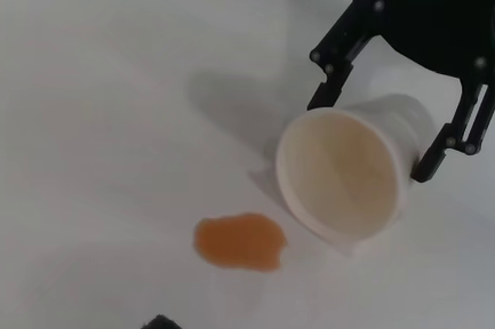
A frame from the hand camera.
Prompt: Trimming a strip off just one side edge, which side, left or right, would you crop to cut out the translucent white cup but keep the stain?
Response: right

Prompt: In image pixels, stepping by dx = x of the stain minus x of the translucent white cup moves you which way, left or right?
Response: left

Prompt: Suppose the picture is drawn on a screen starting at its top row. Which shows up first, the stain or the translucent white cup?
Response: the translucent white cup

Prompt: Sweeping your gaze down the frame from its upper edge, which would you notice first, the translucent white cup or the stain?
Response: the translucent white cup

